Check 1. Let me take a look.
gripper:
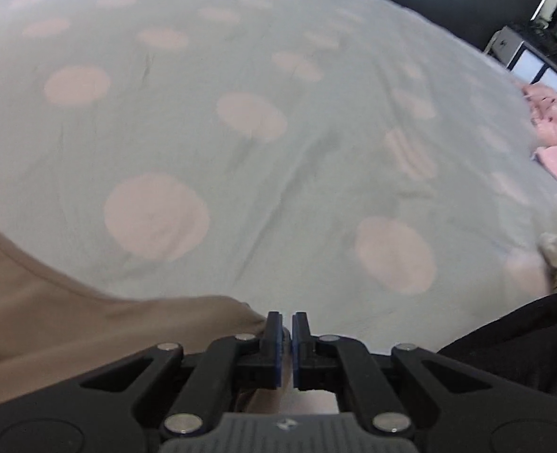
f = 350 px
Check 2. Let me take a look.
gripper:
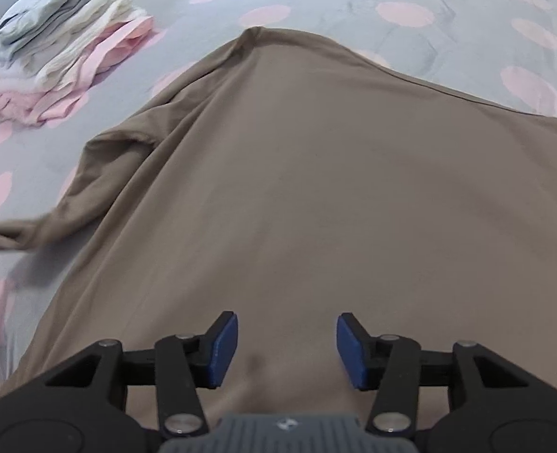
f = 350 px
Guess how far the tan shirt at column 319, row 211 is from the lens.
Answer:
228mm
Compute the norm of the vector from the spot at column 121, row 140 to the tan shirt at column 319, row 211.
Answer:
179mm
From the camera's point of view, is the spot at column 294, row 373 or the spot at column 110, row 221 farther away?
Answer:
the spot at column 110, row 221
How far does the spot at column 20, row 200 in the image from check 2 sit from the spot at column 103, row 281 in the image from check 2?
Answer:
204mm
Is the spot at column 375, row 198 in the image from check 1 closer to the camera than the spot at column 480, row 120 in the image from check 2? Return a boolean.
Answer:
false
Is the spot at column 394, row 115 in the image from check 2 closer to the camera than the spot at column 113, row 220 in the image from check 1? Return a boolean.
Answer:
false
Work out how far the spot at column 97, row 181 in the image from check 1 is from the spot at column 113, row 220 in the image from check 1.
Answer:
38mm
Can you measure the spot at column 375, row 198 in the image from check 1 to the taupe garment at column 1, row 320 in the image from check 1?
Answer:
285mm
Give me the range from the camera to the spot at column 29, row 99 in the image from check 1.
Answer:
256mm
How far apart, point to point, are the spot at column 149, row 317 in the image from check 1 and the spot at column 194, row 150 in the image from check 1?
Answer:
151mm
